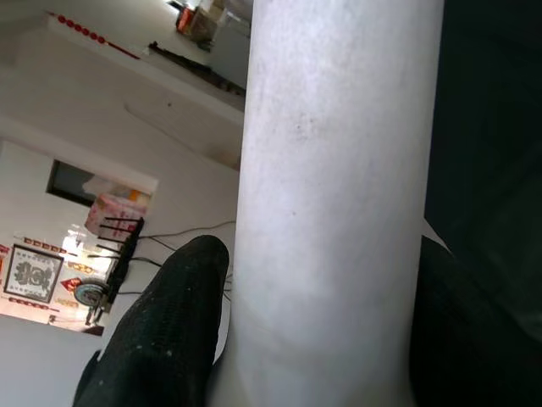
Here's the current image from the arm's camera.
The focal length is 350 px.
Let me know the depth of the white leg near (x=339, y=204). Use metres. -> About 0.06 metres
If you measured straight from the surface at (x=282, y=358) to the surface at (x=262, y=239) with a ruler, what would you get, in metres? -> About 0.02 metres
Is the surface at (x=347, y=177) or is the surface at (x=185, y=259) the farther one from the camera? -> The surface at (x=185, y=259)
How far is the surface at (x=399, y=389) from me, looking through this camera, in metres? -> About 0.06 metres
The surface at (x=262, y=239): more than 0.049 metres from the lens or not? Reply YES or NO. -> YES
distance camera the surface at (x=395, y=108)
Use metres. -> About 0.06 metres
